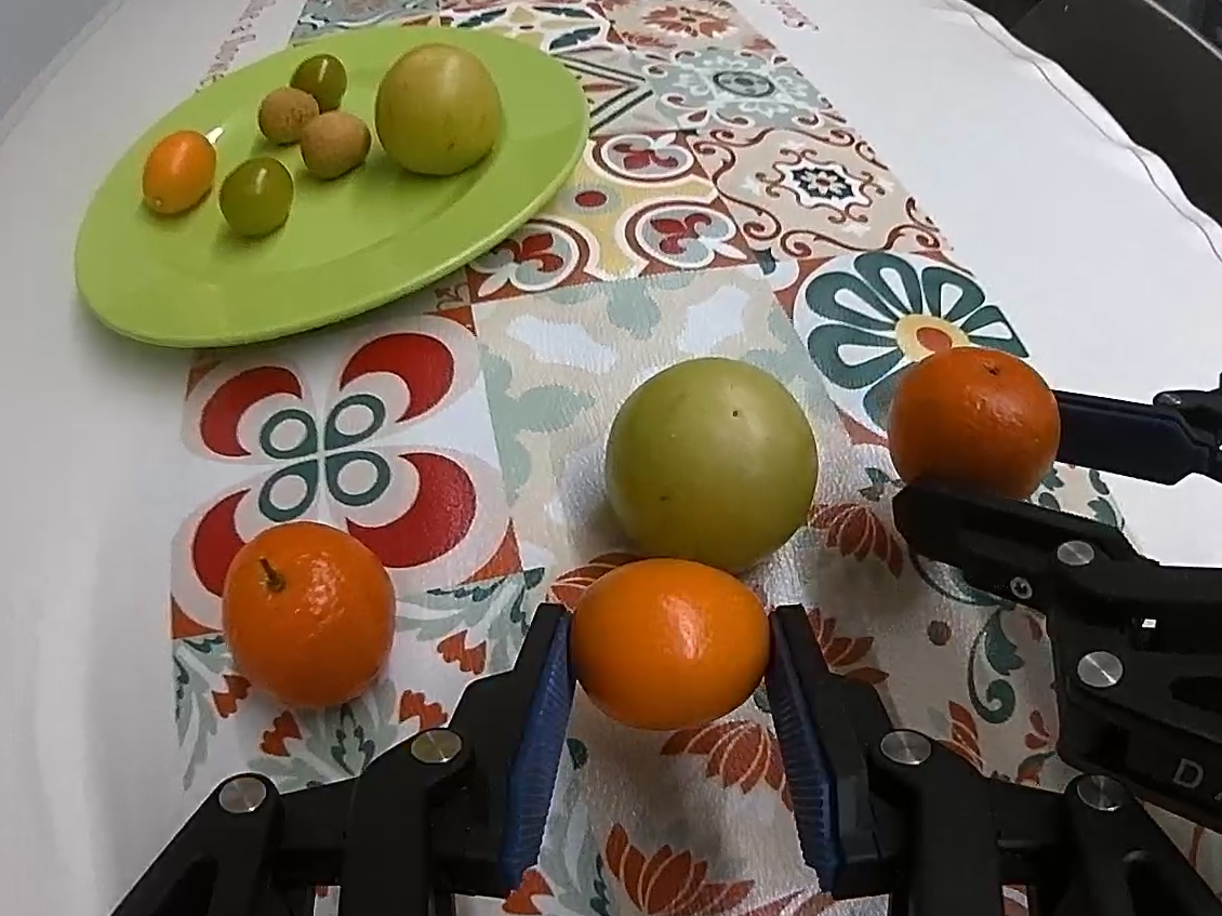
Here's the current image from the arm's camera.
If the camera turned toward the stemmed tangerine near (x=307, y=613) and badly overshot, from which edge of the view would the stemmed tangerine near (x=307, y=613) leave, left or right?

right

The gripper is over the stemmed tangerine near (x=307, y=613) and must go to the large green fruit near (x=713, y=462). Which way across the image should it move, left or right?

right

